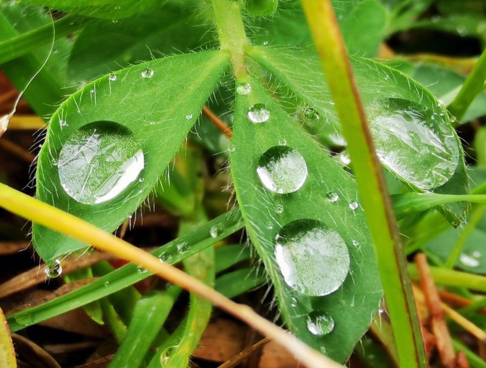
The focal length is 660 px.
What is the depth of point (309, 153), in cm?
3.4
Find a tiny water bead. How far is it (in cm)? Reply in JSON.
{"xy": [414, 142], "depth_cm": 3.4}
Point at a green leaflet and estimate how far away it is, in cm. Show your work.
Pixel: (301, 207)
Edge pixels: (242, 79), (353, 345)
Size in pixels = sqrt((353 - 242)**2 + (345 - 79)**2) = 288 px
Actual size ~ 1.4 cm
Depth = focal length * actual size / size in pixels = 660 * 1.4 / 288 = 3.2 cm
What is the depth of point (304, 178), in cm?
3.3
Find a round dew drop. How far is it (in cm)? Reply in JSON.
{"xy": [99, 162], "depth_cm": 3.3}
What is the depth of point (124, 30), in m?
0.040
